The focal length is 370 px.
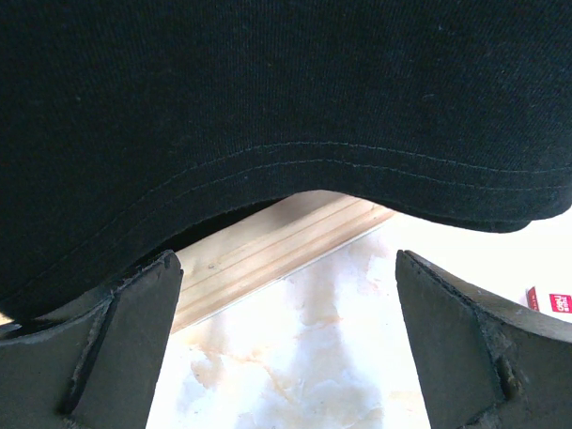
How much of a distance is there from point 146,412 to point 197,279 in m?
0.079

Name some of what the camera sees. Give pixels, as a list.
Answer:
- hanging black shirt [262, 81]

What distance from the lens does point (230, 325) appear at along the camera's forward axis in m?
0.218

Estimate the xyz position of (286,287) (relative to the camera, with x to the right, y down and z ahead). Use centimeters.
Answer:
(0.0, 4.5, 22.7)

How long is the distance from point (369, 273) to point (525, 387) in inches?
6.26

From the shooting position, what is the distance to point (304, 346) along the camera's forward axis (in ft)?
0.674

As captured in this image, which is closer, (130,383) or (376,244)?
(130,383)

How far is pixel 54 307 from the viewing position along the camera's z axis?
0.086 m

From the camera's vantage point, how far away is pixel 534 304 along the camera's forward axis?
19.5 centimetres

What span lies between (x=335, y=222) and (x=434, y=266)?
9.6 centimetres

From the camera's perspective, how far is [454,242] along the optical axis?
0.230 meters

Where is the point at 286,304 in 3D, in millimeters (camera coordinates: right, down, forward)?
(1, 54, 221)

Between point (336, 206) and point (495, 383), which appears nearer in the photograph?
point (495, 383)

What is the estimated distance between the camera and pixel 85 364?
81 mm

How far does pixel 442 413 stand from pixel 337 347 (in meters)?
0.102

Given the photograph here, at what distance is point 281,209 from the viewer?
19.2cm

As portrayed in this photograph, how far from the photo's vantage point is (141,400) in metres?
0.110

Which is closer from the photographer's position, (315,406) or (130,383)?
(130,383)
